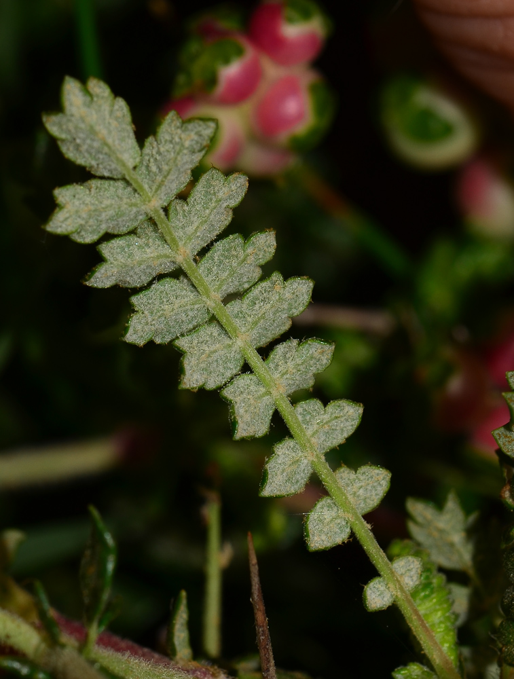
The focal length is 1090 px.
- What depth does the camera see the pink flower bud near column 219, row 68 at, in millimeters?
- Approximately 80 mm.
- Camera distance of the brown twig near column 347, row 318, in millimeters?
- Approximately 95 mm.
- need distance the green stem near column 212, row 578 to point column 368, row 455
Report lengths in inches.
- Approximately 1 in.
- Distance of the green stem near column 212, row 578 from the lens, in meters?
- Approximately 0.07 m.
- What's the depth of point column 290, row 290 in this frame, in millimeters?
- Approximately 59 mm.
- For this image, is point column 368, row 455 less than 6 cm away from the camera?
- No.
